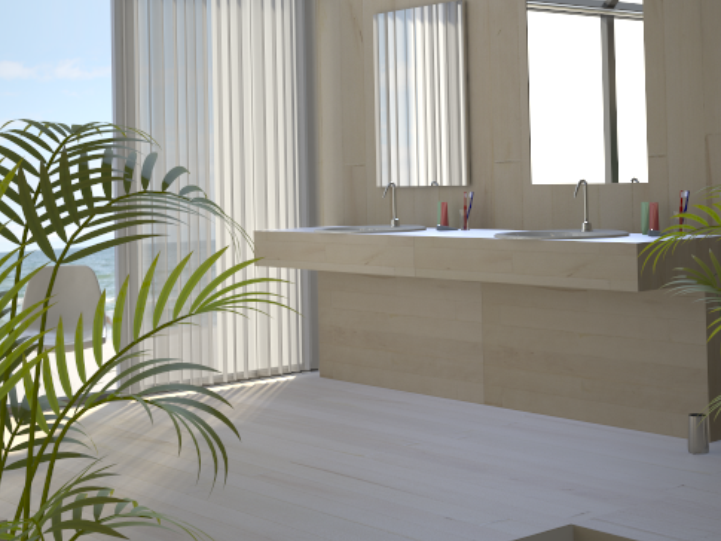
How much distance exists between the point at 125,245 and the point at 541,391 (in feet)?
6.72

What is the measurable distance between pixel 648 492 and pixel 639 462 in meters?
0.43

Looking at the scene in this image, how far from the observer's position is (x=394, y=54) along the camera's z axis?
645cm

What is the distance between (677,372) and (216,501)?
1888 mm

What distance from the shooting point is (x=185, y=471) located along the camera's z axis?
4.80 metres

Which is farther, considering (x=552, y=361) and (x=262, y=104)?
(x=262, y=104)

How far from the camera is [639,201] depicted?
5.37 metres

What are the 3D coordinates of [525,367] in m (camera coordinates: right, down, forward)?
(0.71, 0.42, 5.76)

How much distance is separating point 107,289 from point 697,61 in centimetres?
1242

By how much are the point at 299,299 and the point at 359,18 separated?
149 cm

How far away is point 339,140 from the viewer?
22.5ft

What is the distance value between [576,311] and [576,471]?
3.39ft

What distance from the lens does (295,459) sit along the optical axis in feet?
16.2

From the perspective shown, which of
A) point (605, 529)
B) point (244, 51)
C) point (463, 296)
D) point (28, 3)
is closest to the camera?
point (605, 529)

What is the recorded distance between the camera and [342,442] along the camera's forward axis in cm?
524

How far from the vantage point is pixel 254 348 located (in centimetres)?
672

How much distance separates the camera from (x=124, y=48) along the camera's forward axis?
6149 mm

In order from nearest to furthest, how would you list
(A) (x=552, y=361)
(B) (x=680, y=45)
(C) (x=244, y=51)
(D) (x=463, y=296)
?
(B) (x=680, y=45)
(A) (x=552, y=361)
(D) (x=463, y=296)
(C) (x=244, y=51)

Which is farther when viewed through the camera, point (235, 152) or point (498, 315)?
point (235, 152)

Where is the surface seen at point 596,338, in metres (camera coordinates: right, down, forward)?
(0.97, 0.27, 5.43)

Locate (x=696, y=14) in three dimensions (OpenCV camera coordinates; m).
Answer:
(1.32, -1.01, 5.08)

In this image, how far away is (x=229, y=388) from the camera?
6612mm
